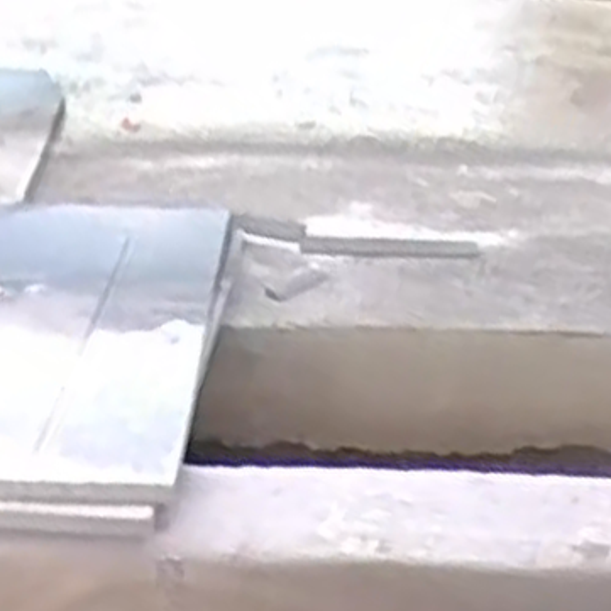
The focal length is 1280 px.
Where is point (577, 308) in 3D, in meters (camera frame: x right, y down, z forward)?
(0.291, 0.004, 1.368)

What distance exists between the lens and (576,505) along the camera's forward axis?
3.385ft

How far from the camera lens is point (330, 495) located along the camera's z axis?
1016 mm

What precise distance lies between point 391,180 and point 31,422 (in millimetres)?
712

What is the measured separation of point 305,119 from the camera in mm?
1741

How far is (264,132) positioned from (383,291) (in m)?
0.451

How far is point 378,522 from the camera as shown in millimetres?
1002

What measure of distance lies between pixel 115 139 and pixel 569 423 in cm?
72.1

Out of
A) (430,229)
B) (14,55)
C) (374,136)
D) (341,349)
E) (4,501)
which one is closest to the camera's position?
(4,501)

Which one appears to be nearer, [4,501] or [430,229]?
[4,501]

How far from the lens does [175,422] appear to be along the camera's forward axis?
1078 mm

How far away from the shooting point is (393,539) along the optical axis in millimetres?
986

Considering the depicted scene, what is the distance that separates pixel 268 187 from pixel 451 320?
373mm

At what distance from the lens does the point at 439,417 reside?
54.12 inches

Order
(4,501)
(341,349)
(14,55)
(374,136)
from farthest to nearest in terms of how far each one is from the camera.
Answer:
(14,55) → (374,136) → (341,349) → (4,501)

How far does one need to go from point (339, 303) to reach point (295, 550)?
0.403m

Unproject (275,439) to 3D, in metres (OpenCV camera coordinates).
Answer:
(-0.033, 0.145, 1.380)

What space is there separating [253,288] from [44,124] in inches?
18.13

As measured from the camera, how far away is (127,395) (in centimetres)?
109.2

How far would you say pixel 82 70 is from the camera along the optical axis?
1885 mm

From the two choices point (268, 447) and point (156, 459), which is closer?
point (156, 459)

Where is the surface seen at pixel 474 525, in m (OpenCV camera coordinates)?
(0.136, 0.176, 1.013)

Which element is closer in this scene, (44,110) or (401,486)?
(401,486)
